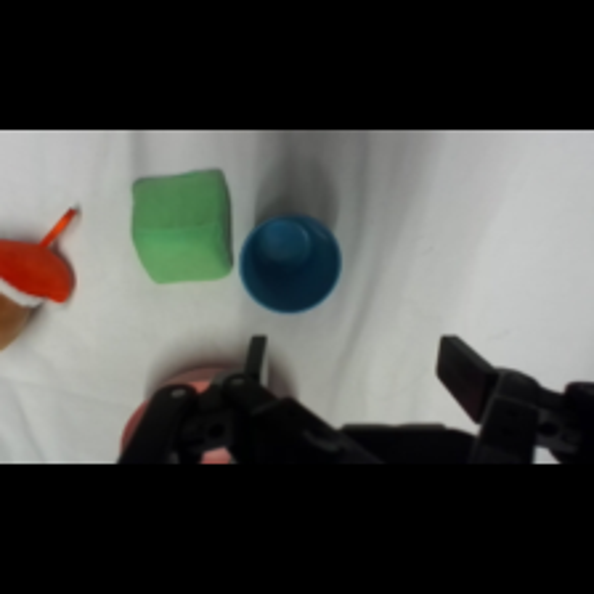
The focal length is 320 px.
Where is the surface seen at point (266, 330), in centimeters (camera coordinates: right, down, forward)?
(-3.5, 3.2, 35.3)

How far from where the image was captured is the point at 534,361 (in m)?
0.40

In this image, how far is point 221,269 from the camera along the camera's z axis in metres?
0.30

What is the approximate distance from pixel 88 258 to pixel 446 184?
1.175ft

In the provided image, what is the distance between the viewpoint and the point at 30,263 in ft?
0.90

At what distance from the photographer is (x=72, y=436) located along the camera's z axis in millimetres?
376

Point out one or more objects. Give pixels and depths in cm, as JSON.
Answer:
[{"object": "matt green block", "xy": [181, 226], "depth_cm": 27.0}, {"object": "blue cup", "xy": [290, 263], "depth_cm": 32.7}]

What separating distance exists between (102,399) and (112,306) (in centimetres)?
11.6

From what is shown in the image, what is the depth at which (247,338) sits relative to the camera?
0.35 m

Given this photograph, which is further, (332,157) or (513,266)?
(513,266)

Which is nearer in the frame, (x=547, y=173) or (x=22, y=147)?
(x=22, y=147)

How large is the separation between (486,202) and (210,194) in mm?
274

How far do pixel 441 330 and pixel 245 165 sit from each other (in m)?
0.28

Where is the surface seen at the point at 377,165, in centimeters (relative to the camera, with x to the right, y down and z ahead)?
(7.6, -13.0, 30.6)

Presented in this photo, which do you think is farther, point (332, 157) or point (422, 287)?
point (422, 287)

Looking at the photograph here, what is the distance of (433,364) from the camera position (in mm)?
389

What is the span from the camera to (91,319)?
13.05 inches

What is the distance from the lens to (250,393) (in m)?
0.10
